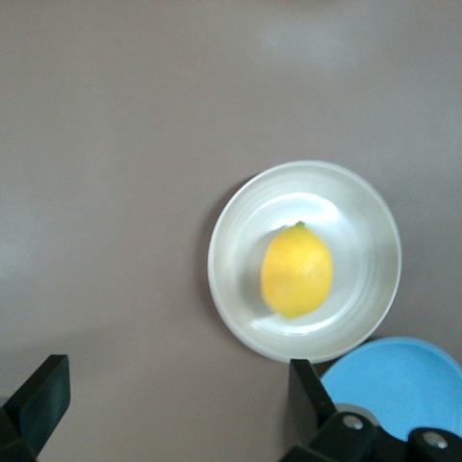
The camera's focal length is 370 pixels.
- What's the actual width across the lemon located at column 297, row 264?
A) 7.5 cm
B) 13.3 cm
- A) 7.5 cm
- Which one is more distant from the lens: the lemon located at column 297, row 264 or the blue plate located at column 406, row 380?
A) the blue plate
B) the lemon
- A) the blue plate
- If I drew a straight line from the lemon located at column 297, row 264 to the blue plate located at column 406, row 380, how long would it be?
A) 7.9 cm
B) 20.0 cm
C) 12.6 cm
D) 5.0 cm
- B) 20.0 cm
